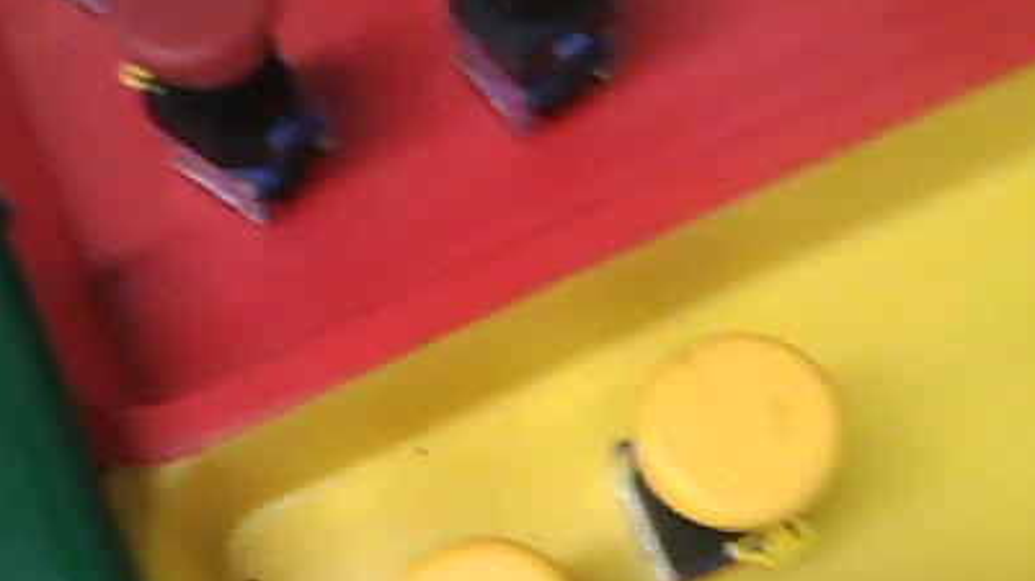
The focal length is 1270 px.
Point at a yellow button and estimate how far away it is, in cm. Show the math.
Position in the image: (736, 437)
Opposite edges: (636, 432), (840, 432)
Span in pixels = 840 - 636 = 204 px
Real span ≈ 3.7 cm
Depth = focal length × real span / span in pixels = 1270 × 3.7 / 204 = 23.0 cm
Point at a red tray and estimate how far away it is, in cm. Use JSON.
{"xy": [806, 9], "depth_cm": 33.5}
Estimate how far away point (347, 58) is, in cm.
34.4
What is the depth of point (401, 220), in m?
0.331
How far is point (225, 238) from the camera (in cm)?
33.3
